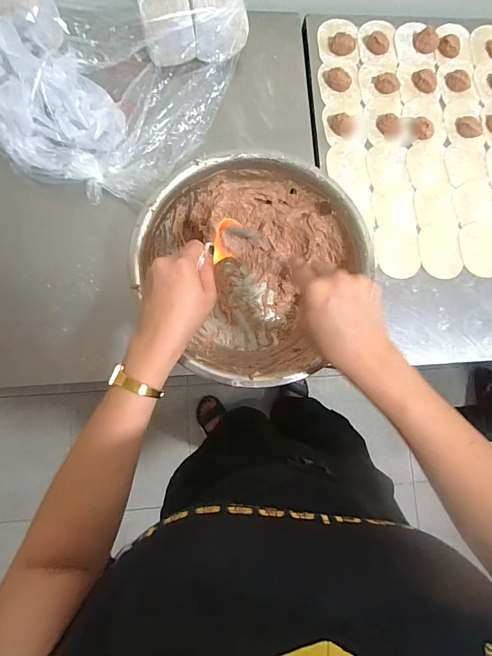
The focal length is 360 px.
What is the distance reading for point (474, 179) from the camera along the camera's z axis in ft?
1.939

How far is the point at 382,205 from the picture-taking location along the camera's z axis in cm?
57.3

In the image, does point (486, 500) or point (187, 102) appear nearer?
point (486, 500)

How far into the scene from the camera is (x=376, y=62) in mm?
589

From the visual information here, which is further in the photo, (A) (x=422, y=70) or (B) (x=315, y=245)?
(A) (x=422, y=70)

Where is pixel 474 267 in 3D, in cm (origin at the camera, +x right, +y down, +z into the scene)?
(36.8, -10.3, 57.8)

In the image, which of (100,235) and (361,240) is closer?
(361,240)

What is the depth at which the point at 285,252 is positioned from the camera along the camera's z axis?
1.699ft

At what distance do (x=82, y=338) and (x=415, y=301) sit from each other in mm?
507

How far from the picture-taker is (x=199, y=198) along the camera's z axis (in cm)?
48.9

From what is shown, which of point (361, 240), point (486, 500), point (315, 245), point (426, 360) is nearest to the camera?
point (486, 500)

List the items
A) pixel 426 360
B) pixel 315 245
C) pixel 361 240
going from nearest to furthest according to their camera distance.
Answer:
pixel 361 240
pixel 315 245
pixel 426 360

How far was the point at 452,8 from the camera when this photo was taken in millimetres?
624

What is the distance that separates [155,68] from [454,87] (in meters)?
0.501

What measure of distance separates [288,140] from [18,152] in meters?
0.397

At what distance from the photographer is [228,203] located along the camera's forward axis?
0.488m

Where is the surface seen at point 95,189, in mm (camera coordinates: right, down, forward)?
(-218, -206, 518)

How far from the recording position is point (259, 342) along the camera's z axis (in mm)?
543

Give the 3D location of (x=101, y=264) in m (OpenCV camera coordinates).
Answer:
(-0.213, -0.099, 0.536)

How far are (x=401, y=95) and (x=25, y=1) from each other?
22.85 inches

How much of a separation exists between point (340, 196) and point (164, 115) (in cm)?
29.5

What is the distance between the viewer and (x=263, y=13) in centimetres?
58.6

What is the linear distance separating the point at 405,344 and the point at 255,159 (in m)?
0.346
